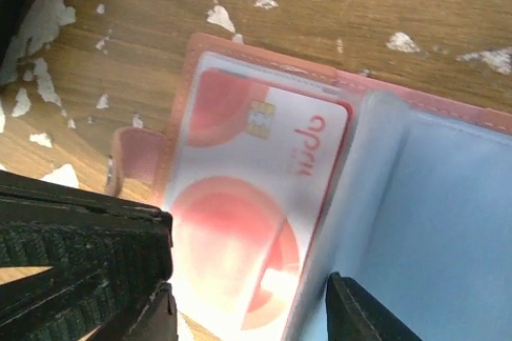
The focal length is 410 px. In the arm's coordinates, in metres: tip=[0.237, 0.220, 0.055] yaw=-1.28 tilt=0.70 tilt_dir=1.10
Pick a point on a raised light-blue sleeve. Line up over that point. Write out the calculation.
Raised light-blue sleeve: pixel (469, 221)
Going straight down, the gripper lands at: (314, 266)
Gap right in the picture ~ 0.042 m
Gap up in the picture ~ 0.016 m
Picture right, in the arm's axes = (cos(yaw), sin(yaw)) = (cos(-1.28), sin(-1.28)) = (0.287, -0.958)
Picture up, in the arm's axes = (-sin(yaw), cos(yaw)) = (0.958, 0.287)
Move = gap right * picture right + gap up * picture up = 0.042 * (0.287, -0.958) + 0.016 * (0.958, 0.287) = (0.027, -0.036) m
Goal = tip + move = (0.237, 0.220) + (0.027, -0.036) = (0.264, 0.184) m
Distance to move = sqrt(0.027**2 + (-0.036)**2) = 0.045 m
Already lined up (within 0.02 m)? 0.045 >= 0.02, so no
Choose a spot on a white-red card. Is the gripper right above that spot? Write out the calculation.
White-red card: pixel (248, 168)
Going straight down, the gripper lands at: (314, 266)
Gap right in the picture ~ -0.021 m
Gap up in the picture ~ 0.029 m
Picture right, in the arm's axes = (cos(yaw), sin(yaw)) = (cos(-1.28), sin(-1.28)) = (0.287, -0.958)
Picture up, in the arm's axes = (-sin(yaw), cos(yaw)) = (0.958, 0.287)
Move = gap right * picture right + gap up * picture up = -0.021 * (0.287, -0.958) + 0.029 * (0.958, 0.287) = (0.022, 0.028) m
Goal = tip + move = (0.237, 0.220) + (0.022, 0.028) = (0.259, 0.248) m
Distance to move = sqrt(0.022**2 + 0.028**2) = 0.036 m
Lined up (within 0.02 m)? 0.036 >= 0.02, so no
